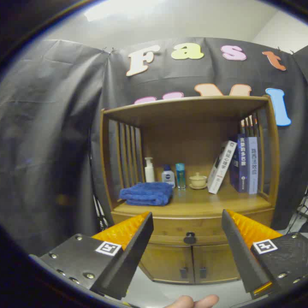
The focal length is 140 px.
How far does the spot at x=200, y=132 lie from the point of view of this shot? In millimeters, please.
686 millimeters from the camera.
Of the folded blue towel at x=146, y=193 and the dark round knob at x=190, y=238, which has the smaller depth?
Going with the dark round knob.
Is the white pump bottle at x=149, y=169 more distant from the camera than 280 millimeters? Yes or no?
yes
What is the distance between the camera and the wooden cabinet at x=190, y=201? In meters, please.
I'd say 0.489 meters.
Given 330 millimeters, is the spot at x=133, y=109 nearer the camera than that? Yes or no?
no
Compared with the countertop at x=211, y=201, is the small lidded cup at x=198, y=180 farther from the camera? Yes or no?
yes
